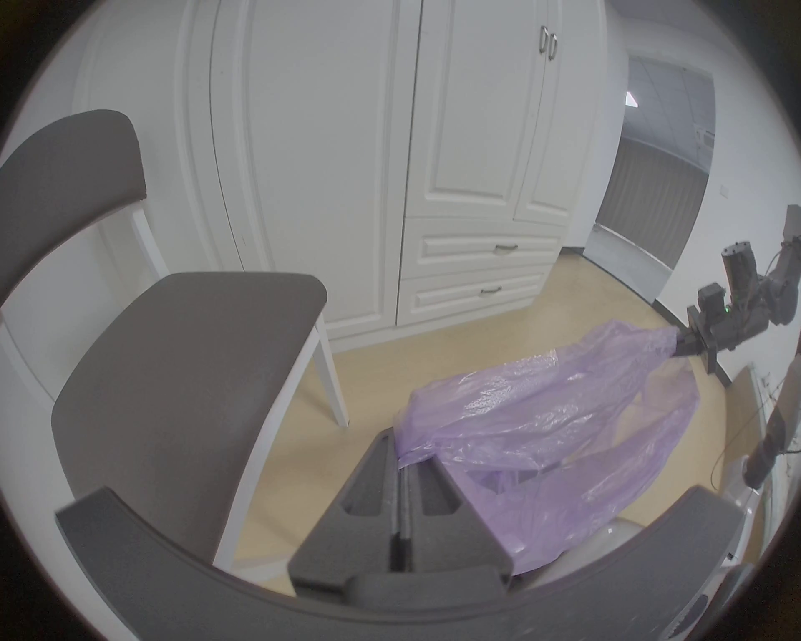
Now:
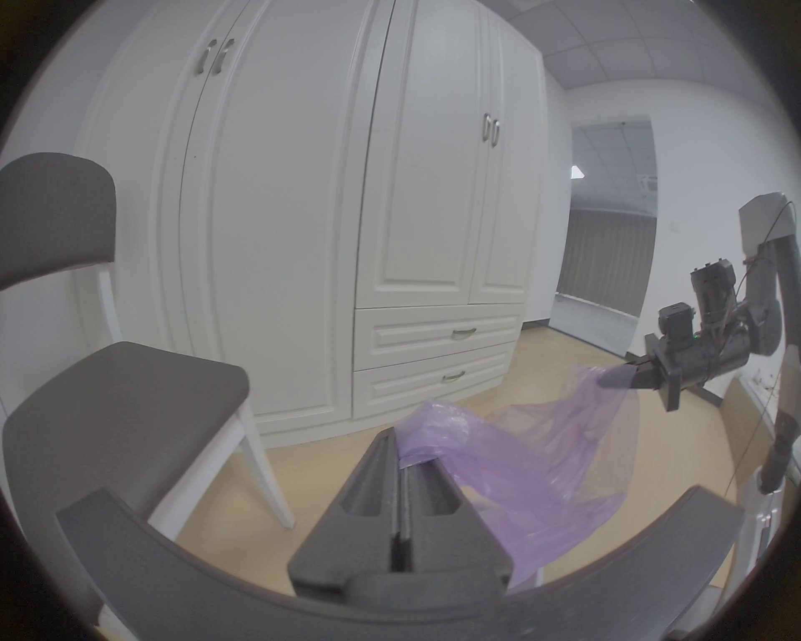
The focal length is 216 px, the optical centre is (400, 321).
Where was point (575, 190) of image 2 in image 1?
[627, 118]
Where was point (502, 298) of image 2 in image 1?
[546, 218]
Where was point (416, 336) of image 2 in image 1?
[461, 248]
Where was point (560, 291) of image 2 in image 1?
[598, 221]
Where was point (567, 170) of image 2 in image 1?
[621, 97]
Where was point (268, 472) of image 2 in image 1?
[332, 374]
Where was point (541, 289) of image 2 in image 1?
[580, 215]
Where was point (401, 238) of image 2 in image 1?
[453, 146]
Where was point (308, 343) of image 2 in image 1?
[358, 253]
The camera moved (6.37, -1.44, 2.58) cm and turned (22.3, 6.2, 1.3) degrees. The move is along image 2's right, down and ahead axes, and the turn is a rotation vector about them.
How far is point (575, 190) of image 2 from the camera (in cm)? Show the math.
Match in image 1: (627, 118)
Lens distortion: too large to triangulate
Depth ≈ 375.3 cm
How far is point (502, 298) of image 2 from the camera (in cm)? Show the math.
Match in image 1: (546, 218)
Lens distortion: too large to triangulate
Depth ≈ 81.5 cm
